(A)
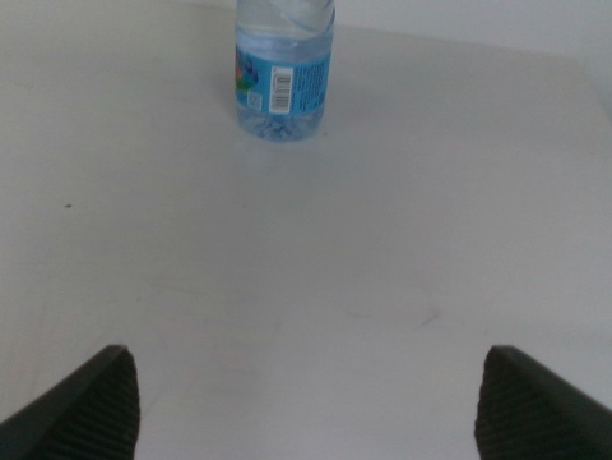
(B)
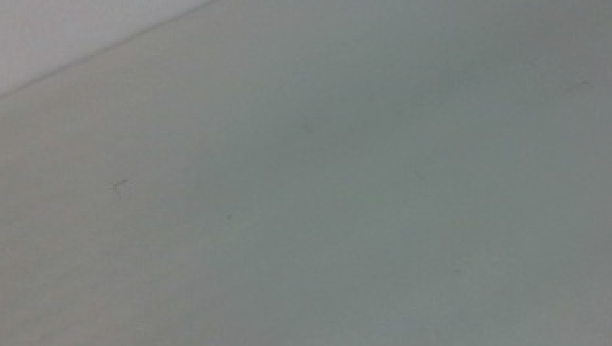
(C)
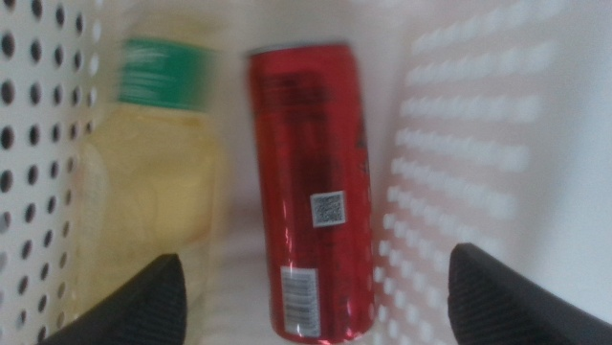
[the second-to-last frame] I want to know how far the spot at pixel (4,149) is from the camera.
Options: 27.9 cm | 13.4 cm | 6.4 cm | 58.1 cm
58.1 cm
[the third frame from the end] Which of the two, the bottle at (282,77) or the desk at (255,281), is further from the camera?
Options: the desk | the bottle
the bottle
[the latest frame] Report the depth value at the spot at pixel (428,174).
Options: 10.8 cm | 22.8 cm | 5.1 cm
22.8 cm
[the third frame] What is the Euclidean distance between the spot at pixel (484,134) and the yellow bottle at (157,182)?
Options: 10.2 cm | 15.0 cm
15.0 cm
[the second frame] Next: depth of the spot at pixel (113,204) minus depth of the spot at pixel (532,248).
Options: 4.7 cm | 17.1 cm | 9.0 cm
9.0 cm
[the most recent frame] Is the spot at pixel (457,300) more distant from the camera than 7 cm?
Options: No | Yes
Yes
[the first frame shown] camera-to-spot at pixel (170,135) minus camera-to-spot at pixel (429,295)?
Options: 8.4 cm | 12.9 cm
8.4 cm
